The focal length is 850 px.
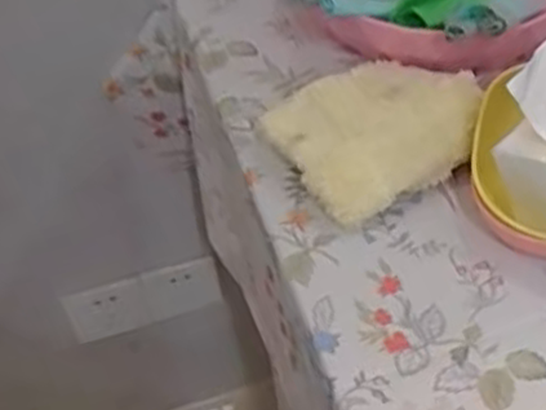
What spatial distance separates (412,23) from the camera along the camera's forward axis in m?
0.600

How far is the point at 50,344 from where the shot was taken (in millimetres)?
1076

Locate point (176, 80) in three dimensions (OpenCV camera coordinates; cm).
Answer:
(-8.4, -11.2, 80.4)

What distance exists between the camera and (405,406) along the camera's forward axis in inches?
17.63

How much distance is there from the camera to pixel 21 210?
912 millimetres

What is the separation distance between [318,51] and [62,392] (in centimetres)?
66.4

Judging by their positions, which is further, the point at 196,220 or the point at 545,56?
the point at 196,220

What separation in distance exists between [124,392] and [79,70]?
491mm

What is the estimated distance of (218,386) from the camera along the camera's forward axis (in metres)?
1.189

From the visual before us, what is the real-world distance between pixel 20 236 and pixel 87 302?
122 millimetres

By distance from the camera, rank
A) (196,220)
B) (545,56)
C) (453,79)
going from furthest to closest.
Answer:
(196,220)
(453,79)
(545,56)

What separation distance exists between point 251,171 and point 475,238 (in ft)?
0.510

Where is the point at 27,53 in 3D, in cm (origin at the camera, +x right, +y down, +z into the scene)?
(-21.7, -13.7, 82.6)

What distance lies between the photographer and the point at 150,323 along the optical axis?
3.537 feet

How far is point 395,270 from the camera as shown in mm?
516

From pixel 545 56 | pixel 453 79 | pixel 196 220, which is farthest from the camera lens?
pixel 196 220

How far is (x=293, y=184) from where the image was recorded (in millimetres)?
567

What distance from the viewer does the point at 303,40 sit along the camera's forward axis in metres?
0.673

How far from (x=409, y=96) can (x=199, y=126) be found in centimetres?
23.5

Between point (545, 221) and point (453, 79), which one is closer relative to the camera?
point (545, 221)

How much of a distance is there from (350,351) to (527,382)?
0.328 feet

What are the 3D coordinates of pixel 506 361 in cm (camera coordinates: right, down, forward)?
(13.1, 8.7, 46.1)
